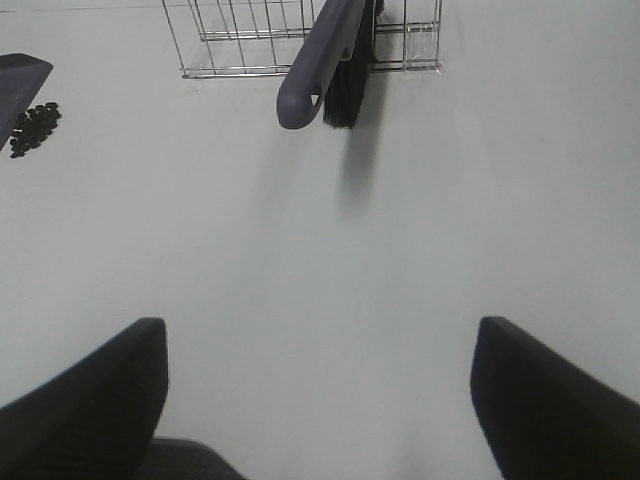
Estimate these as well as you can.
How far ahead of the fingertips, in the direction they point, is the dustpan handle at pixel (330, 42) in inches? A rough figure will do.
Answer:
11
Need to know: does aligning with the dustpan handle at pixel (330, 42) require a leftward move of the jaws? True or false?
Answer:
False
